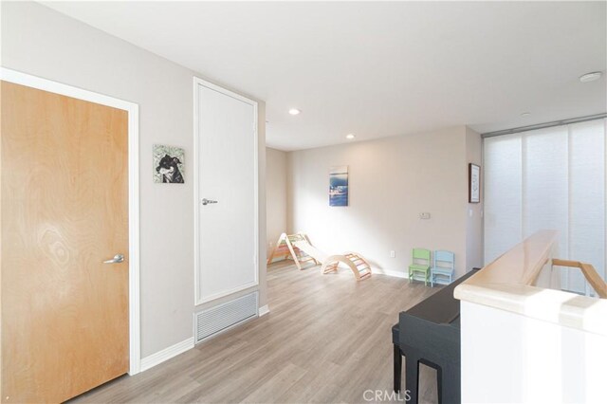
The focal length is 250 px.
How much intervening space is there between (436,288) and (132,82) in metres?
4.56

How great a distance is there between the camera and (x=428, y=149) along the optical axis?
436cm

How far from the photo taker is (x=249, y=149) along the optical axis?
2.89 meters

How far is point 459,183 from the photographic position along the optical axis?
160 inches

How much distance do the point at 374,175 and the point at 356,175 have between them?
15.2 inches

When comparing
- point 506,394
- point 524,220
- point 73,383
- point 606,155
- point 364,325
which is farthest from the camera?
point 524,220

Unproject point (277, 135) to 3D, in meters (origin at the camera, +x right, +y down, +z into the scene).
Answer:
(-0.48, -1.22, 4.66)

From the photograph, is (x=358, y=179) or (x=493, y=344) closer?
(x=493, y=344)

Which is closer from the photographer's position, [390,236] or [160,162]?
[160,162]

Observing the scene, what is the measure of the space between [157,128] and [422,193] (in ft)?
13.3

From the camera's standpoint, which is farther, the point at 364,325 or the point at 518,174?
the point at 518,174

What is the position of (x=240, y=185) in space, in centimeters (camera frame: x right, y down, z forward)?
(-69, -18, 279)

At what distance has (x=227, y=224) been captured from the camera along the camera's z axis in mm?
2658

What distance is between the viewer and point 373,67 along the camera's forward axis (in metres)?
2.29

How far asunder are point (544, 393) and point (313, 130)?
4.05 metres

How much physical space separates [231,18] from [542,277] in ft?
8.85

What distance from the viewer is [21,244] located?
149 centimetres

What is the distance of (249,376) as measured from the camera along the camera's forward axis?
6.39 ft

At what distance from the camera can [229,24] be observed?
1.73 metres

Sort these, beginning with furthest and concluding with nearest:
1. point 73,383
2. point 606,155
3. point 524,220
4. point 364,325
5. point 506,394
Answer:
point 524,220 → point 606,155 → point 364,325 → point 73,383 → point 506,394

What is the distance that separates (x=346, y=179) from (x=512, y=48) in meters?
3.44

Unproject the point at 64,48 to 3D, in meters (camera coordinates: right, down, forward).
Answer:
(-1.55, -0.99, 1.65)

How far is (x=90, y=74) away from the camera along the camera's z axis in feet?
5.79
